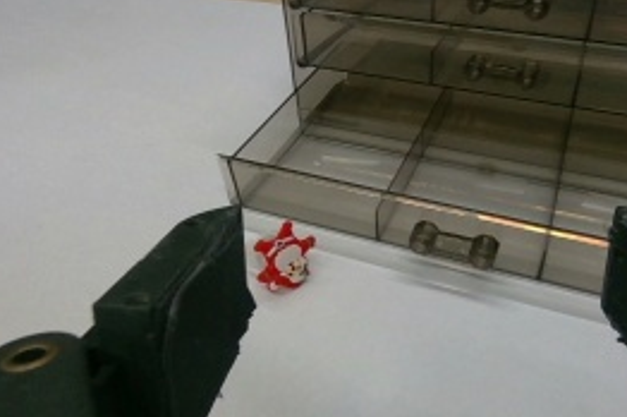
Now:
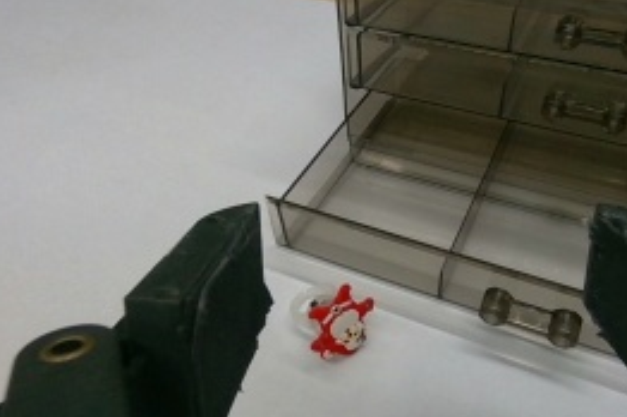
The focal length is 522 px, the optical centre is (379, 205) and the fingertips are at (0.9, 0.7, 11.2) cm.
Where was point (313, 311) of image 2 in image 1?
[258, 245]
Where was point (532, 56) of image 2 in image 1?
[452, 24]
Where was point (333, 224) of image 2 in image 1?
[280, 176]
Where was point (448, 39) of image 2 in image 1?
[379, 13]
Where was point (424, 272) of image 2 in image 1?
[363, 219]
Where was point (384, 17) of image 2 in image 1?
out of view
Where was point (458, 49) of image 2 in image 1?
[387, 21]
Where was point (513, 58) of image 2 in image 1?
[436, 27]
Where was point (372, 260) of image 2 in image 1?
[316, 212]
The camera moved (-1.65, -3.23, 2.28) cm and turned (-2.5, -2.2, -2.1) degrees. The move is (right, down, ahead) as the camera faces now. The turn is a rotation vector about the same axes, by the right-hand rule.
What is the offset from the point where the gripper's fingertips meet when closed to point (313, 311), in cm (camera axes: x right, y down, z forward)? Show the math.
In image 1: (258, 245)
Lens distortion: small
Without the rotation = (258, 245) rotated by (2.5, 2.2, 2.1) degrees = (278, 218)
Shift in y = 218 - 311 = -93 px
Pixels from centre = 218 - 205 = 13 px
Depth = (focal length * move down - pixels from centre * move ahead) / shift = (522 * (-3.23) - 13 * 2.28) / (-93) = (-1686.06 - 29.64) / (-93) = -1715.7 / (-93) = 18.4 cm
Right of the camera = (x - centre x) * depth / focal length = (313 - 379) * 18.4 / 522 = -2.3 cm
Down from the camera = (y - centre y) * depth / focal length = (311 - 205) * 18.4 / 522 = 3.7 cm
Offset = (right, down, depth) - fingertips = (-2.3, 3.7, 18.4) - (0.9, 0.7, 11.2) = (-3.2, 3.0, 7.2) cm
If I closed now, would that point be between the fingertips? no
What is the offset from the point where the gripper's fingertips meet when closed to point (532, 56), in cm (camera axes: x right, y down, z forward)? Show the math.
In image 1: (452, 24)
Lens distortion: small
Without the rotation = (452, 24) rotated by (2.5, 2.2, 2.1) degrees = (481, 0)
Shift in y = 0 - 56 = -56 px
Pixels from centre = 0 - 205 = -205 px
Depth = (focal length * move down - pixels from centre * move ahead) / shift = (522 * (-3.23) - (-205) * 2.28) / (-56) = (-1686.06 - (-467.4)) / (-56) = -1218.66 / (-56) = 21.8 cm
Right of the camera = (x - centre x) * depth / focal length = (532 - 379) * 21.8 / 522 = 6.4 cm
Down from the camera = (y - centre y) * depth / focal length = (56 - 205) * 21.8 / 522 = -6.2 cm
Offset = (right, down, depth) - fingertips = (6.4, -6.2, 21.8) - (0.9, 0.7, 11.2) = (5.5, -6.9, 10.6) cm
If I closed now, would that point be between the fingertips? no
